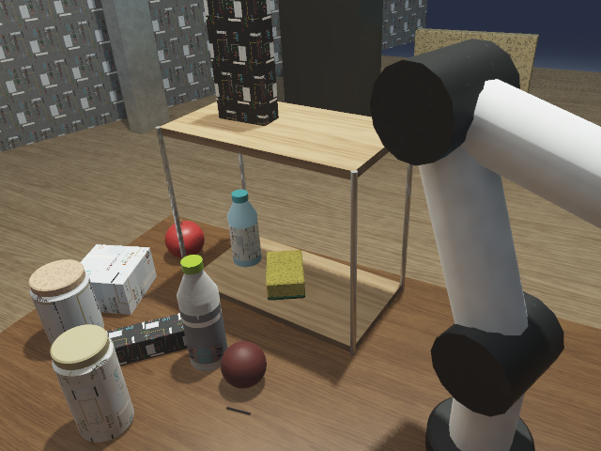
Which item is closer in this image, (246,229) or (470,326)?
(470,326)

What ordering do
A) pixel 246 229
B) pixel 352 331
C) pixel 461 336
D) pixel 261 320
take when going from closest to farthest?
pixel 461 336 → pixel 352 331 → pixel 261 320 → pixel 246 229

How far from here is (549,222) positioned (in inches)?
95.86

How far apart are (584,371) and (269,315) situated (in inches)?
19.16

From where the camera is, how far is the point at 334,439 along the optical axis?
0.685 metres

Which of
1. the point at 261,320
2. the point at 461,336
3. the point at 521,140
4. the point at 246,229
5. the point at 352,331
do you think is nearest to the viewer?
the point at 521,140

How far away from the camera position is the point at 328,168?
672 millimetres

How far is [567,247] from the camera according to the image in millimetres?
2254

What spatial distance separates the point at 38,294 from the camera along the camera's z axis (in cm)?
79.1

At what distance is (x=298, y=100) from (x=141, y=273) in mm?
2096

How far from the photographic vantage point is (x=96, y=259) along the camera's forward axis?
3.115ft

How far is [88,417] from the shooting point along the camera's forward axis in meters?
0.665

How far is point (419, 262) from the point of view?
87.08 inches

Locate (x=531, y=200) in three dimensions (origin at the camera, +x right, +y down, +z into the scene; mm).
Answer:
(1160, -125, 2615)

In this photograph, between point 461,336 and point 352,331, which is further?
point 352,331

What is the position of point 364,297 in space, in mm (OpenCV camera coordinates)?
(112, 125, 909)

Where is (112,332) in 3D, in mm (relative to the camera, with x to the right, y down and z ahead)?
(-298, 169, 826)

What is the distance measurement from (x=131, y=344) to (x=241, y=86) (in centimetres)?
42.7

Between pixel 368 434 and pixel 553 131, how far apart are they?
0.453 metres

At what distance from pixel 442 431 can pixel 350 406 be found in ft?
0.440

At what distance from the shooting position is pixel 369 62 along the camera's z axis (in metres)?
2.726

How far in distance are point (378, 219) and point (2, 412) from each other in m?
1.979
